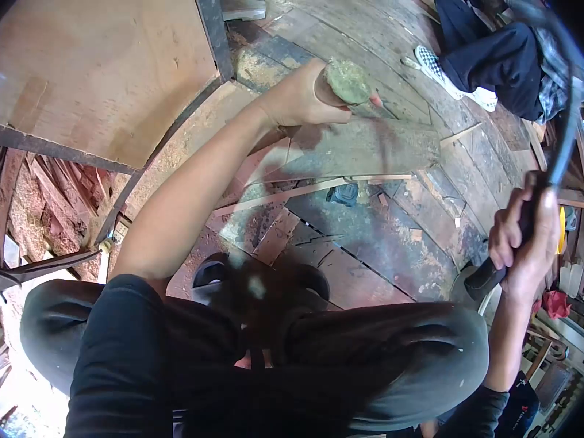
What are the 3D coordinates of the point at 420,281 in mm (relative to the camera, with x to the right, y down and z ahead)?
(424, 200, 627)

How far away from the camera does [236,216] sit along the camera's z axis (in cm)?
52.4

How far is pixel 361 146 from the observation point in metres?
0.477

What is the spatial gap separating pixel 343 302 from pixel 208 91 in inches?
25.12

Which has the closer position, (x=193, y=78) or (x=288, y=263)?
(x=193, y=78)

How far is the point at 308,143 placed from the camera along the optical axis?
0.457 meters

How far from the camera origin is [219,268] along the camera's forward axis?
0.508 m

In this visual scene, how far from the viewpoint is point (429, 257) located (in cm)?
62.2

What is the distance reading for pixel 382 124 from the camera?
48.7cm

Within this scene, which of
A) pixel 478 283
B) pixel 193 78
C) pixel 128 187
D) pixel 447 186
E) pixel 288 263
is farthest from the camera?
pixel 447 186

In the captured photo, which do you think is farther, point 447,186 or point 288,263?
point 447,186

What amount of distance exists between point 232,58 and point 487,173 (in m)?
1.028

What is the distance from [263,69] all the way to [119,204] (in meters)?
0.506

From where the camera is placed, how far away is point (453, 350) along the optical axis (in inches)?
5.37

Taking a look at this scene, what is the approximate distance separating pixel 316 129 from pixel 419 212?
0.402 metres

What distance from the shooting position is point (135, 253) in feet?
0.590

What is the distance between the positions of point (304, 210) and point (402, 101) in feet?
1.578

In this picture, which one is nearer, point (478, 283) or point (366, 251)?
point (478, 283)

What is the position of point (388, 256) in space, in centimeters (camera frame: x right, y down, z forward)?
(27.9, 10.5, 59.8)

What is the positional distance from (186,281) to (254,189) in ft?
0.963

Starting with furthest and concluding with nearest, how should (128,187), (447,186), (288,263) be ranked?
(447,186), (288,263), (128,187)

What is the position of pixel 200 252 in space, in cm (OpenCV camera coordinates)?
(-22.5, 8.2, 51.9)

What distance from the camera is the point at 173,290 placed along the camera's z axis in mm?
514
